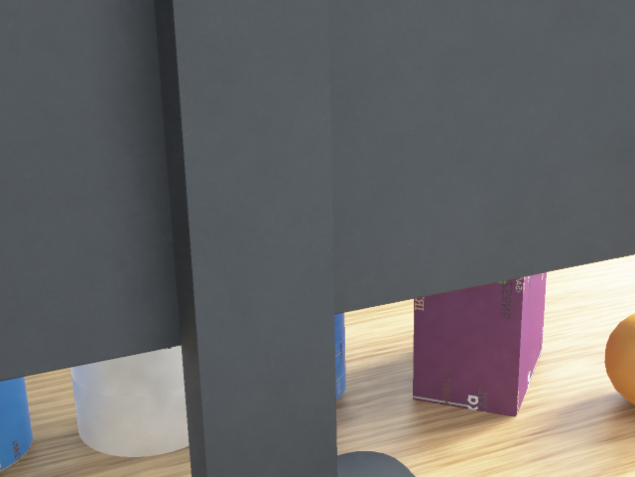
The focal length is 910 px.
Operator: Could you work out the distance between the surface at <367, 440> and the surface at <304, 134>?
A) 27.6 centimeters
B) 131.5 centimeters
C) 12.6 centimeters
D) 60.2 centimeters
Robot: A) 27.6 centimeters
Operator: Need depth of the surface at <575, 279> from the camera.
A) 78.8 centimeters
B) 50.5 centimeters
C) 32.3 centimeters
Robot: A) 78.8 centimeters
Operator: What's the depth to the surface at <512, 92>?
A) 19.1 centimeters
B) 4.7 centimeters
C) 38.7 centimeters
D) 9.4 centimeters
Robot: C) 38.7 centimeters
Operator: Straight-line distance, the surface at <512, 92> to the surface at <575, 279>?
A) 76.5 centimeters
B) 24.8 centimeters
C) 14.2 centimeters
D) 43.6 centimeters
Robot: D) 43.6 centimeters
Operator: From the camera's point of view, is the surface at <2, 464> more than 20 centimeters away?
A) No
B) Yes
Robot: B) Yes
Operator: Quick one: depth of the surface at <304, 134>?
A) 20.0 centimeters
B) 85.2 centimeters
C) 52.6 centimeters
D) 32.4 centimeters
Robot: D) 32.4 centimeters
